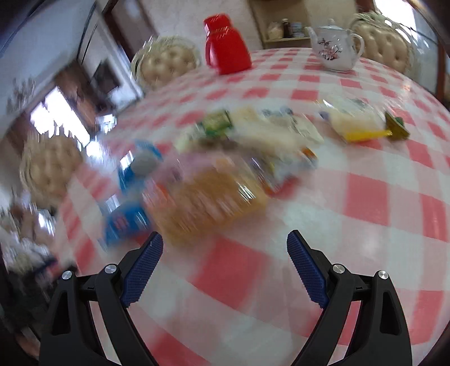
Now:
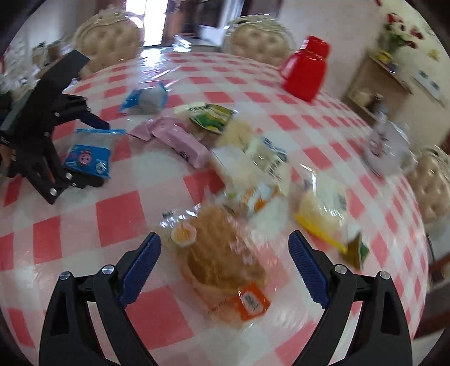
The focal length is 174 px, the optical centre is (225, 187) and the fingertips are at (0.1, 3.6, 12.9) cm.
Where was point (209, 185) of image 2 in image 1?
[262, 170]
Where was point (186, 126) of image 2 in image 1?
[198, 150]
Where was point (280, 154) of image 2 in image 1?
[287, 112]
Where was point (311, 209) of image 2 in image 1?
[351, 123]
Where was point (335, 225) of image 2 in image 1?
[370, 121]
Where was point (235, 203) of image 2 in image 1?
[296, 165]
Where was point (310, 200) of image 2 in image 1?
[343, 119]
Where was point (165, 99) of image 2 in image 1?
[155, 150]
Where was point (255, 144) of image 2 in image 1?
[265, 119]
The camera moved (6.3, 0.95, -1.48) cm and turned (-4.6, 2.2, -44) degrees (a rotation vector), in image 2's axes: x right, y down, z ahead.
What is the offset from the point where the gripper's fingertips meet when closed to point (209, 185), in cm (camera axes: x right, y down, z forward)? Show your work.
Same point in image 1: (262, 170)
Lens distortion: small
With the camera's turn undone = (262, 170) rotated by (4.6, -2.2, 44) degrees = (262, 185)
Disparity in x = 262 − 209 = 53 px
Pixels from centre = 262 − 225 = 37 px
Depth = (focal length × move right − pixels from centre × move ahead) / disparity = (174 × 6.3 − 37 × (-1.48)) / 53 = (1096.2 − (-54.76)) / 53 = 1150.96 / 53 = 21.7 cm
Right of the camera = (x − centre x) × depth / focal length = (209 − 225) × 21.7 / 174 = -2.0 cm
Down from the camera = (y − centre y) × depth / focal length = (185 − 187) × 21.7 / 174 = -0.2 cm
Offset = (right, down, depth) − fingertips = (-2.0, -0.2, 21.7) − (0.1, 3.6, 12.9) = (-2.1, -3.8, 8.8) cm
Would closing now pinch that exact spot? no
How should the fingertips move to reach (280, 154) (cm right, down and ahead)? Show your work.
Same point in image 1: (287, 112)
Lens distortion: too large to triangulate
Estimated depth ≈ 24.1 cm
Right of the camera ≈ 8.0 cm
Down from the camera ≈ -4.8 cm
Offset = (right, down, depth) − fingertips = (8.0, -4.8, 24.1) − (0.1, 3.6, 12.9) = (7.9, -8.4, 11.2) cm
Would closing now pinch that exact spot? no
